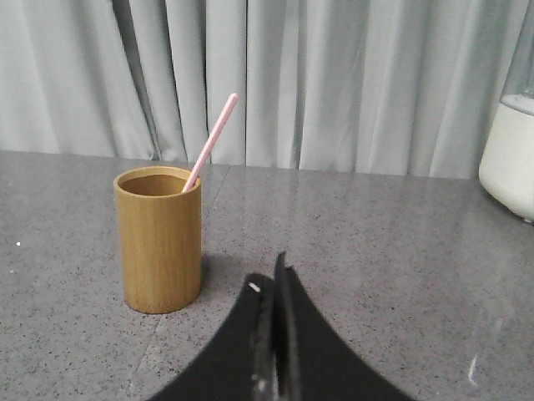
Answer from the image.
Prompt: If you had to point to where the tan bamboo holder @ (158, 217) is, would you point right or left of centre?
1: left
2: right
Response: 1: left

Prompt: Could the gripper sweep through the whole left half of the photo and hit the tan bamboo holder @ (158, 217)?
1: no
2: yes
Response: 2: yes

